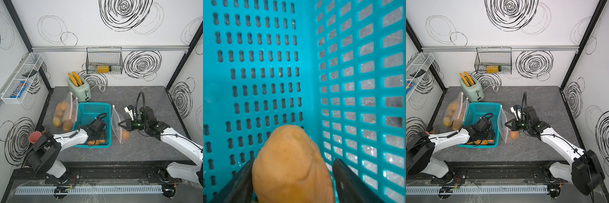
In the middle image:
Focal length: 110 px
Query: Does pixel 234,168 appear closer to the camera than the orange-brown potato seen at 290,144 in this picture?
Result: No.
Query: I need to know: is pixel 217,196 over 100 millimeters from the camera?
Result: No.
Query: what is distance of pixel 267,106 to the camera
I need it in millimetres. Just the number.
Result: 112
